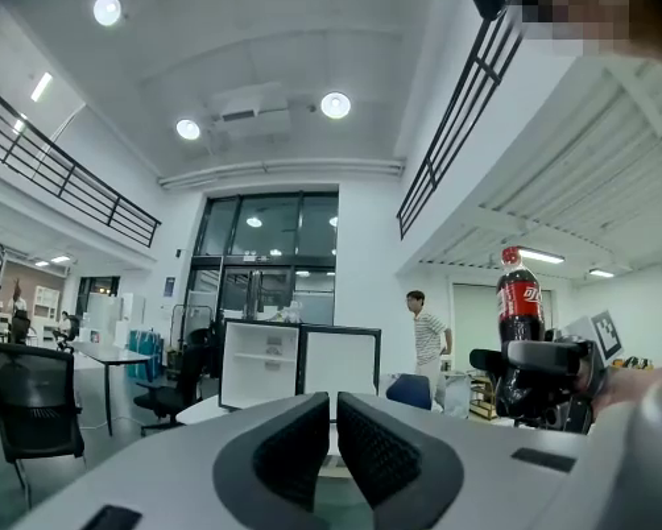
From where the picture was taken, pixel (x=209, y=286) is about 4.40 metres away.
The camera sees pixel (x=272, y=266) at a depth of 4.39 metres.
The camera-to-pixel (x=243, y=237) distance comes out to 4.76 metres.
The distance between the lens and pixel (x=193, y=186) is 4.90 metres.
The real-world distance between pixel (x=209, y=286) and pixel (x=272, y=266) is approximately 1.72 metres.
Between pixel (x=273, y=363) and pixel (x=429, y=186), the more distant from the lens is pixel (x=429, y=186).
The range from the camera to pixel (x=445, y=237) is 2.41 metres.
